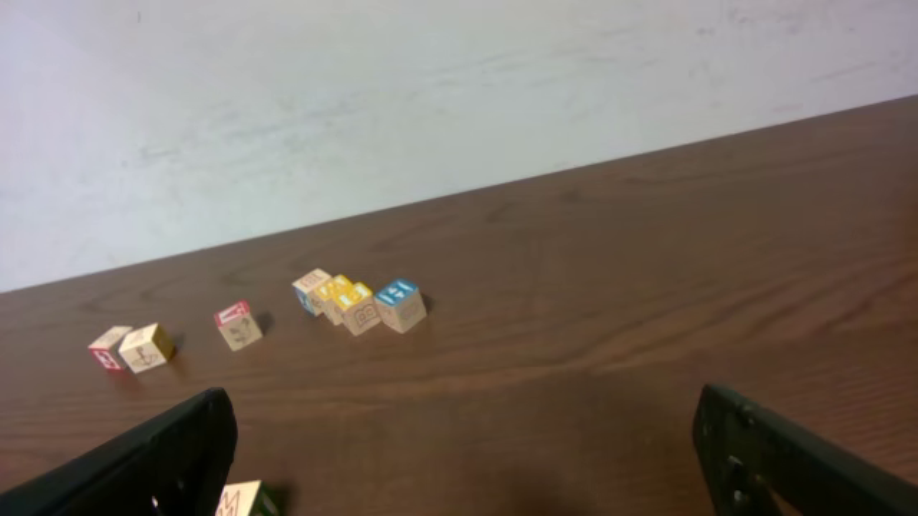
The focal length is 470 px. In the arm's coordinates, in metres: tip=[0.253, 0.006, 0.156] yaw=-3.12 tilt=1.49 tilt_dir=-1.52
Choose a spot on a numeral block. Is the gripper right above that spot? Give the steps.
Numeral block: pixel (399, 301)
Going straight down, the gripper lands: below the image
Gap right in the image ≈ -0.082 m
Gap up in the image ≈ 0.246 m
Image right, in the arm's axes = (cos(yaw), sin(yaw)) = (cos(-3.12), sin(-3.12)) = (-1.000, -0.022)
Image up, in the arm's axes = (-sin(yaw), cos(yaw)) = (0.022, -1.000)
Move = gap right × image right + gap up × image up = -0.082 × (-1.000, -0.022) + 0.246 × (0.022, -1.000) = (0.087, -0.244) m
New position = tip + move = (0.253, 0.006) + (0.087, -0.244) = (0.340, -0.238) m
Length of the move = √(0.087² + (-0.244)²) = 0.259 m
Lined up (within 0.02 m)? 0.259 ≥ 0.02, so no
